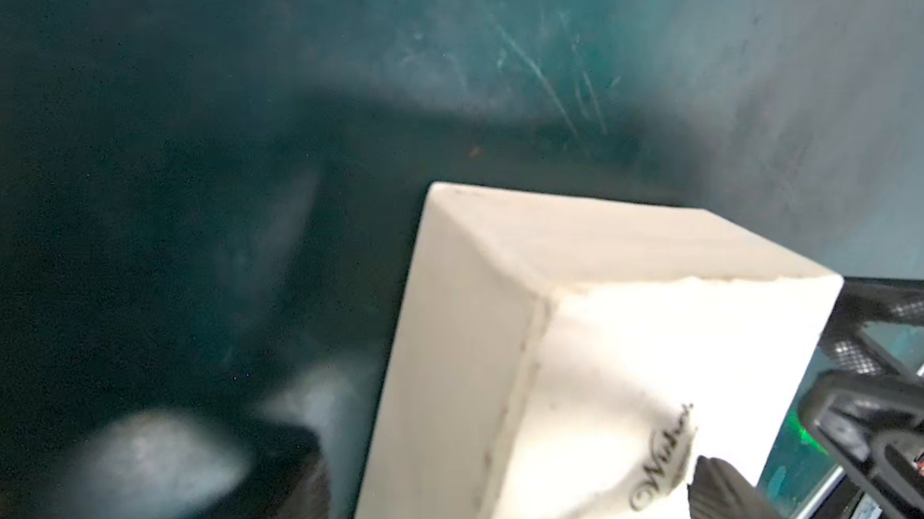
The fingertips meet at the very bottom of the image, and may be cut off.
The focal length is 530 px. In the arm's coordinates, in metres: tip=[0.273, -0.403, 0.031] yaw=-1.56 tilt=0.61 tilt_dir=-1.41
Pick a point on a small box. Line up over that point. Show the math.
Small box: pixel (606, 337)
Going straight down, the gripper lands at: (517, 492)
Error right in the picture ~ 0.006 m
Error up in the picture ~ 0.037 m
Picture right, in the arm's axes = (cos(yaw), sin(yaw)) = (cos(-1.56), sin(-1.56)) = (0.011, -1.000)
Picture up, in the arm's axes = (-sin(yaw), cos(yaw)) = (1.000, 0.011)
Move = error right * picture right + error up * picture up = 0.006 * (0.011, -1.000) + 0.037 * (1.000, 0.011) = (0.037, -0.006) m
New position = tip + move = (0.273, -0.403) + (0.037, -0.006) = (0.310, -0.409) m
Length of the move = sqrt(0.037**2 + (-0.006)**2) = 0.037 m
Lined up before moving (within 0.02 m)? 0.037 >= 0.02, so no
